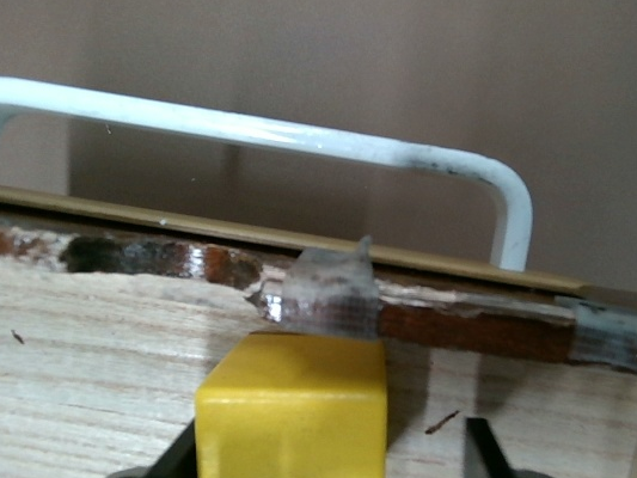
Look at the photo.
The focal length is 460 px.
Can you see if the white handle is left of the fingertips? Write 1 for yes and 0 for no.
1
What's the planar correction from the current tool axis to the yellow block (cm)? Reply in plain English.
Before approaching the yellow block, the arm must first move 1.1 centimetres to the left and 2.8 centimetres up.
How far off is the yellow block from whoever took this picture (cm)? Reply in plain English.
The yellow block appears at a camera distance of 12.0 centimetres.
